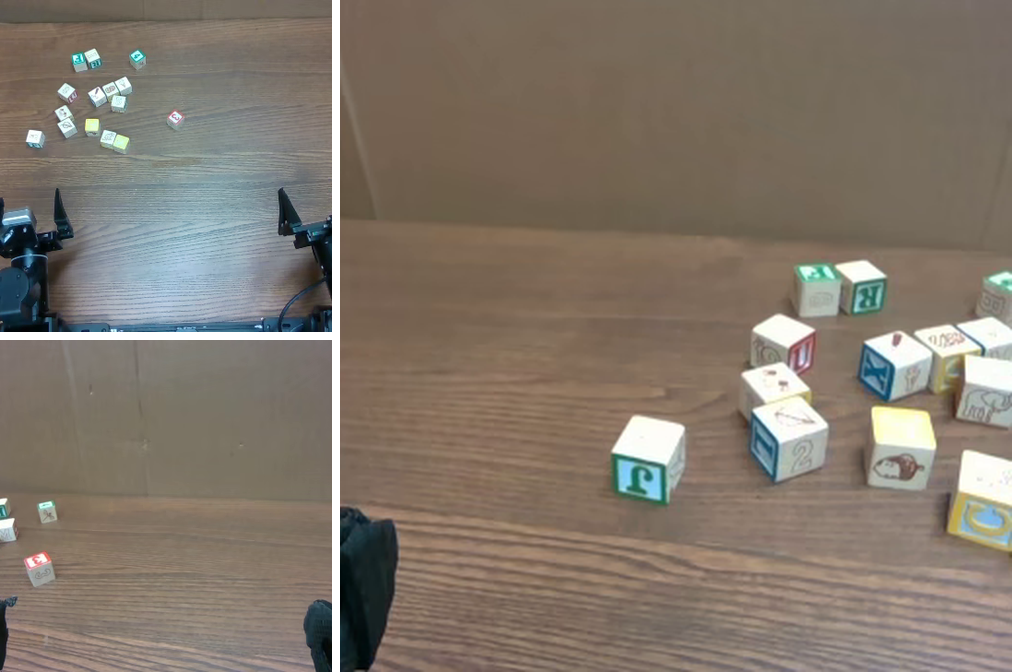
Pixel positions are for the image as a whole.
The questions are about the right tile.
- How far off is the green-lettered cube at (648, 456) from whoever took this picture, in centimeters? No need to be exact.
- ~31 cm
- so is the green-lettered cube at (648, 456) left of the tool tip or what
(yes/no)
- yes
